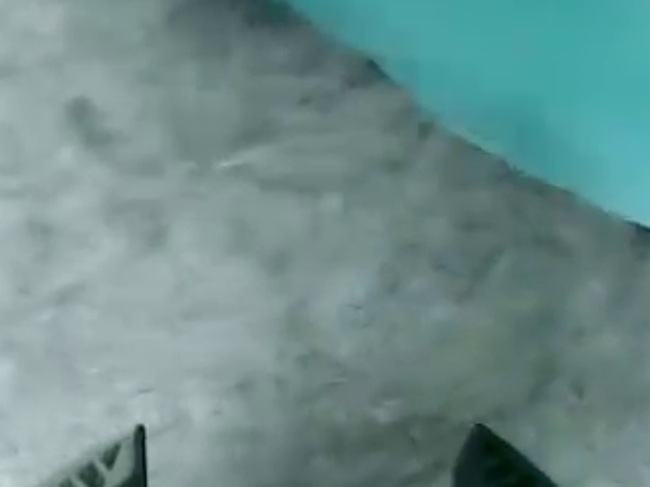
Determine the distance from the spot at (391,66) to the spot at (234,462). In cm, please.
10cm
Find out if the spot at (246,482) is farther than 40cm from the camera
No
What's the depth to the spot at (329,448)? In cm, please.
21cm
What is the depth value of the spot at (234,462)? In cm, please.
21cm
the depth at the spot at (339,119)? In cm, please.
18cm
What's the distance from my viewpoint to the spot at (226,64)? In cm, please.
17cm
Compute the depth of the spot at (113,101) in camera coordinates. In cm, please.
17cm
How far from the spot at (329,448) is the spot at (246,482)? In cm, please.
2cm
